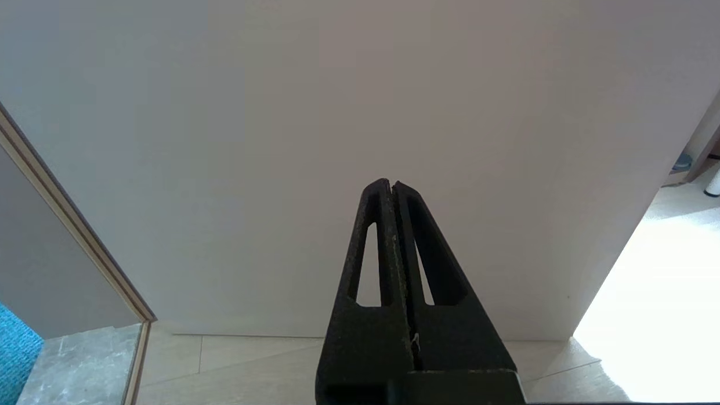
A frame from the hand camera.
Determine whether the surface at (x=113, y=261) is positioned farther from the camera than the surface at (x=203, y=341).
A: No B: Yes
A

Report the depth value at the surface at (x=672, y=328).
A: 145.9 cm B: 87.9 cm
B

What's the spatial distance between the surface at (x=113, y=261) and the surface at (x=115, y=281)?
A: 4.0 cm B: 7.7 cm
B

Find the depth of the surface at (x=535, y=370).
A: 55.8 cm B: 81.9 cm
B

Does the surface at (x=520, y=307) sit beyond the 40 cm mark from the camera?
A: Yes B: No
A

